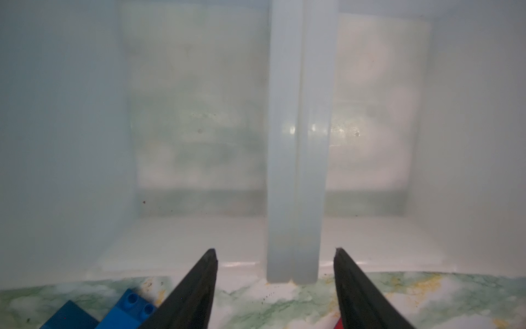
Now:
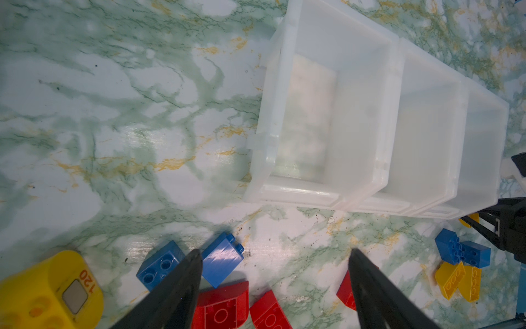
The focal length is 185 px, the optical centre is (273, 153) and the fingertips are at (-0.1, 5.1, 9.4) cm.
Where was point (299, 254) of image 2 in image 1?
[244, 310]
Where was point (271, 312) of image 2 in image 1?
out of view
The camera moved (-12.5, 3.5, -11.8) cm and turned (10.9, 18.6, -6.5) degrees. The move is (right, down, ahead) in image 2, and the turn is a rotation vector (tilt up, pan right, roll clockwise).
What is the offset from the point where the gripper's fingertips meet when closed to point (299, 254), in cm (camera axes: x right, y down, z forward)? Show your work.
In image 1: (244, 310)
Lens distortion: small
With the camera's turn undone = (244, 310) rotated by (-10.9, -18.6, 6.5) degrees = (132, 407)
Shift in x = 132 - 299 = -167 px
Pixels from centre = 132 - 273 = -141 px
Depth = (focal length * move right - pixels from centre * move ahead) / shift = (185 * (-12.5) - (-141) * (-11.8)) / (-167) = (-2312.5 - 1663.8) / (-167) = -3976.3 / (-167) = 23.8 cm
Right of the camera ≈ 3.3 cm
Down from the camera ≈ 12.2 cm
From the fingertips = (right, down, depth) - fingertips = (3.3, 12.2, 23.8) - (-0.1, 5.1, 9.4) = (3.4, 7.1, 14.4) cm
Would the fingertips close on that exact spot? no
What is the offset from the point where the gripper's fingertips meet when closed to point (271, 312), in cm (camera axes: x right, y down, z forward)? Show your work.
In image 1: out of view, so can't triangulate
Depth by eye ≈ 20.8 cm
Right of the camera ≈ -0.3 cm
Down from the camera ≈ 16.9 cm
From the fingertips = (right, down, depth) - fingertips = (-0.3, 16.9, 20.8) - (-0.1, 5.1, 9.4) = (-0.2, 11.8, 11.4) cm
Would the fingertips close on that exact spot? no
